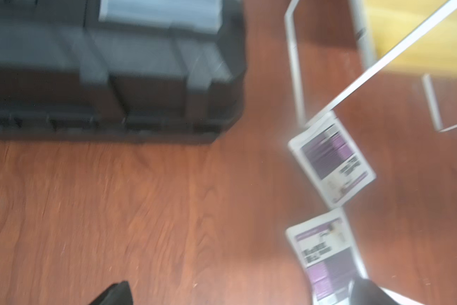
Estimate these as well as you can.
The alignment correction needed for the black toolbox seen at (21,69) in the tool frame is 14.2 cm left and 6.5 cm up.
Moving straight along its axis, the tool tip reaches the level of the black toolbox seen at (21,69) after 9.6 cm.
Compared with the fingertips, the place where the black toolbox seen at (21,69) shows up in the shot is higher.
